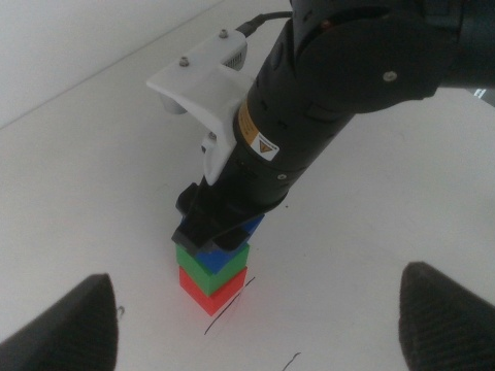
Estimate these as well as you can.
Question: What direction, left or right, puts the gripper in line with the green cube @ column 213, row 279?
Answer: left

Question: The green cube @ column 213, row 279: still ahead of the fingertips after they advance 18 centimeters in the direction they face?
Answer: Yes.

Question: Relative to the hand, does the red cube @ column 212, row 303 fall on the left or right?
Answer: left

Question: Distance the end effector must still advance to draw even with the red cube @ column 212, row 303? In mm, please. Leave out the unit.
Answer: 296

